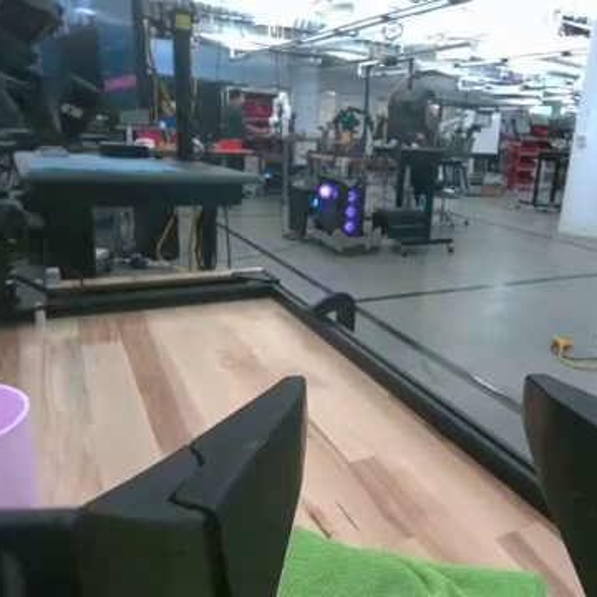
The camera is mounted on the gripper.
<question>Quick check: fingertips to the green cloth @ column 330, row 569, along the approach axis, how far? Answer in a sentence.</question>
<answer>Only counting the approach direction, the green cloth @ column 330, row 569 is forward of the fingertip plane by 97 mm.</answer>
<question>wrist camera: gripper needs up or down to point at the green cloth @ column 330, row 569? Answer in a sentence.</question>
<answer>For the jaws to point directly at the green cloth @ column 330, row 569, the camera frame direction is down.</answer>
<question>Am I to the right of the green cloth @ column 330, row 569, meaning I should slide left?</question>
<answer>yes</answer>
